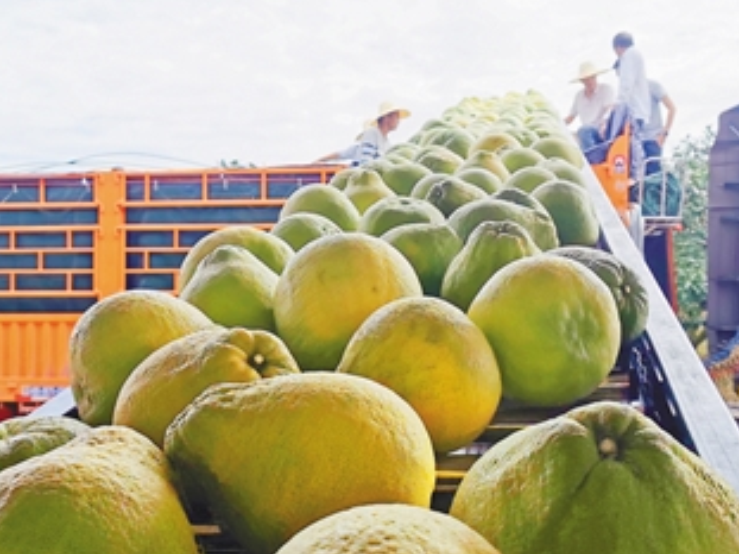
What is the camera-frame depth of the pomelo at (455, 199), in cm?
230.9
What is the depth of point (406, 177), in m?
2.80
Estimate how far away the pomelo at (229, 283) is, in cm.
163.5
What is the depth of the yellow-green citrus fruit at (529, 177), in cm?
259.7
